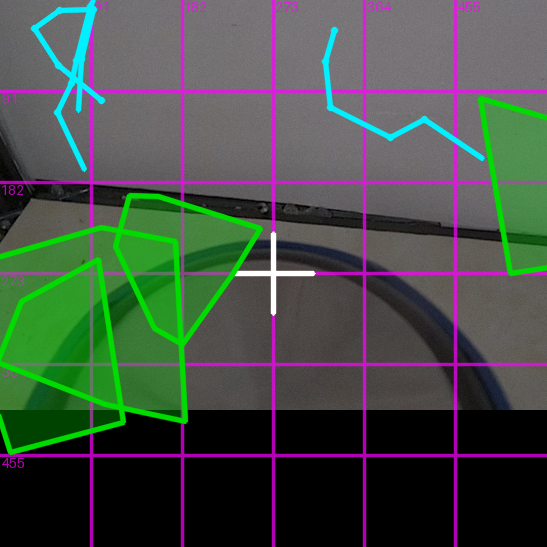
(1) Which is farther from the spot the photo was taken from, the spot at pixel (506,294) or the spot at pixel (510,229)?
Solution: the spot at pixel (510,229)
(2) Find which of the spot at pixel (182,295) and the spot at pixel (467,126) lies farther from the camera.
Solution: the spot at pixel (467,126)
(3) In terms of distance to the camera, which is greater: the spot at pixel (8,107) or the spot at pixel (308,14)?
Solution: the spot at pixel (8,107)
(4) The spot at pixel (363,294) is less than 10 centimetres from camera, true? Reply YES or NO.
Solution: YES
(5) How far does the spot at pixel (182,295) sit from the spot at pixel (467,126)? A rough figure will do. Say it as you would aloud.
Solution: thirty-two centimetres
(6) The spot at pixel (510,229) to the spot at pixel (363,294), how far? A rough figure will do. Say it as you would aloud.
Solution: thirty-six centimetres
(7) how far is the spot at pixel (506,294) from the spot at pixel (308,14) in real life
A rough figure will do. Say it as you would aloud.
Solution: twenty-one centimetres
